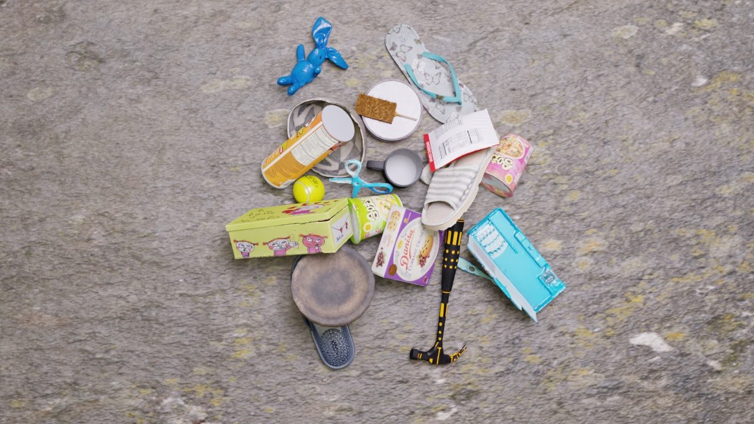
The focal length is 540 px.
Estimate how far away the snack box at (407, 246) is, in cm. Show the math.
Edges: (419, 213), (396, 280)
Real size ≈ 14.7 cm
Size in the image = √((419 - 396)² + (280 - 213)²) = 71 px
Depth = focal length × real size / size in the image = 540 × 14.7 / 71 = 111.8 cm
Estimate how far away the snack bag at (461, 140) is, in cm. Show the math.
Edges: (426, 151), (492, 124)
Real size ≈ 14.6 cm
Size in the image = √((492 - 426)² + (151 - 124)²) = 71 px
Depth = focal length × real size / size in the image = 540 × 14.6 / 71 = 111.0 cm
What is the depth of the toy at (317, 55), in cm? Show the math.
Edges: (277, 83), (340, 54)
Real size ≈ 14.6 cm
Size in the image = √((340 - 277)² + (83 - 54)²) = 69 px
Depth = focal length × real size / size in the image = 540 × 14.6 / 69 = 114.3 cm
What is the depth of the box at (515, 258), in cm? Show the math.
Edges: (478, 222), (546, 305)
Real size ≈ 22.7 cm
Size in the image = √((546 - 478)² + (305 - 222)²) = 107 px
Depth = focal length × real size / size in the image = 540 × 22.7 / 107 = 114.6 cm
